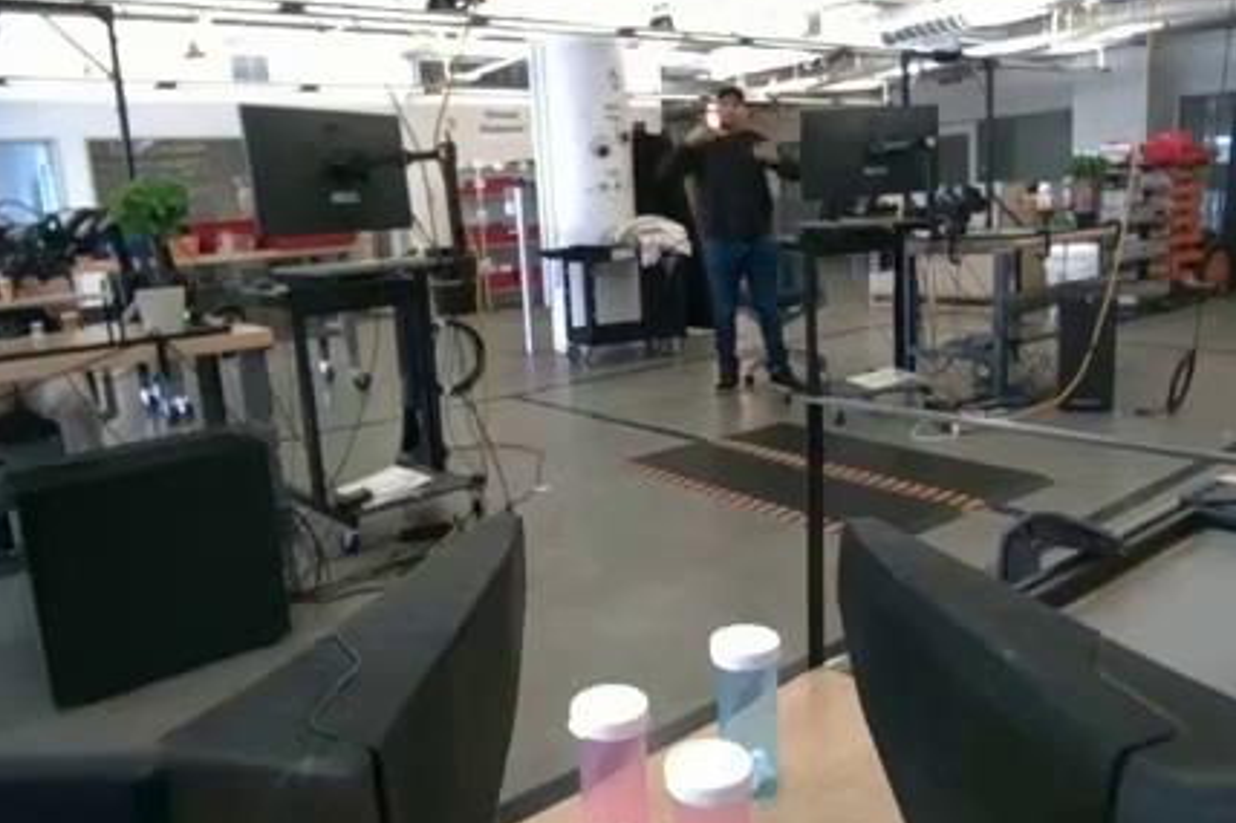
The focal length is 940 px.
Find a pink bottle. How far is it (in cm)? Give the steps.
Location: (711, 763)
Edge pixels: (677, 821), (749, 821)
Size in pixels = 749 - 677 = 72 px
Actual size ~ 2.2 cm
Depth = focal length * actual size / size in pixels = 940 * 2.2 / 72 = 28.7 cm
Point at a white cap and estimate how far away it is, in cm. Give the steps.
Location: (607, 714)
Edge pixels: (570, 713), (648, 713)
Size in pixels = 648 - 570 = 78 px
Actual size ~ 2.6 cm
Depth = focal length * actual size / size in pixels = 940 * 2.6 / 78 = 31.3 cm
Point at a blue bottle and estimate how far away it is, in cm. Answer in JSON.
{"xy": [743, 645], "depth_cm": 35.2}
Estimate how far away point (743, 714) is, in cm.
35.9
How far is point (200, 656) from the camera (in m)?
2.283
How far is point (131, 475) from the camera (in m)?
2.161
